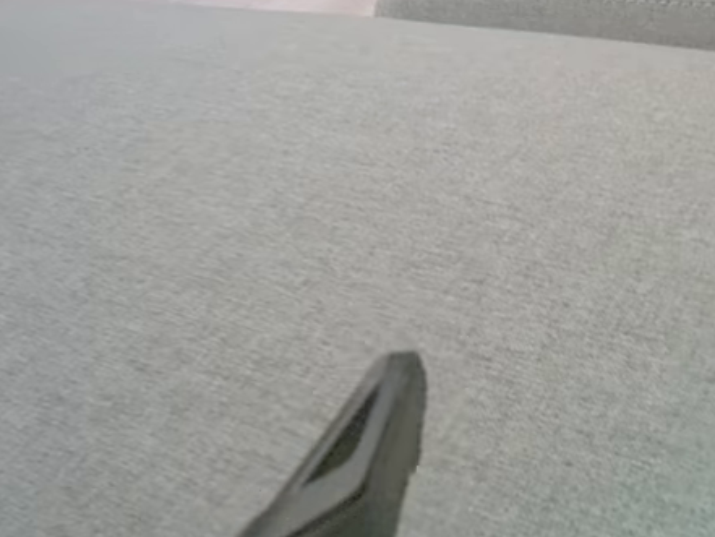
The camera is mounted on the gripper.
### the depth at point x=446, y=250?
20.9 centimeters.

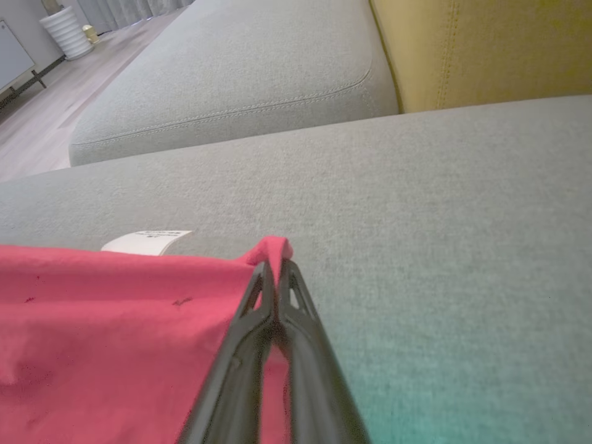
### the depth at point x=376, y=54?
47.0 centimeters.

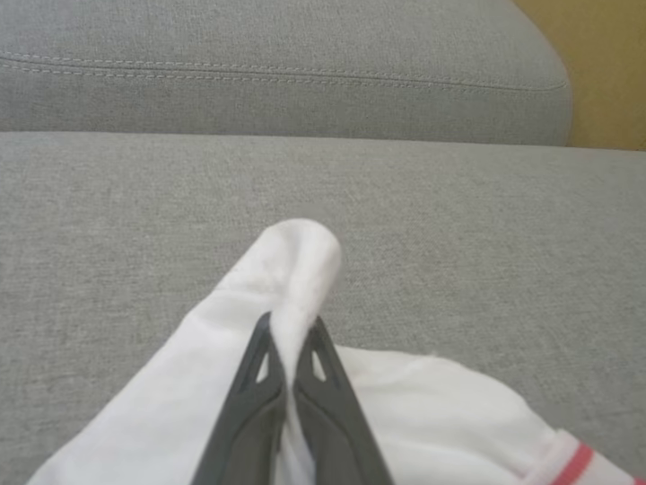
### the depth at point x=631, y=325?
16.5 centimeters.

